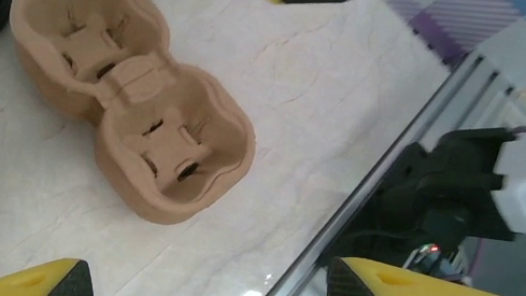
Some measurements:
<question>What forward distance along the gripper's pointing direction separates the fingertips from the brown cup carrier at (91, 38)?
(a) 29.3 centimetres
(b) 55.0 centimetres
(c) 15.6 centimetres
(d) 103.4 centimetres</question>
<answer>a</answer>
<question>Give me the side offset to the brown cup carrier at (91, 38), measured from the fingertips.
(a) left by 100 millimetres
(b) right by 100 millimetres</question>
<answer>a</answer>
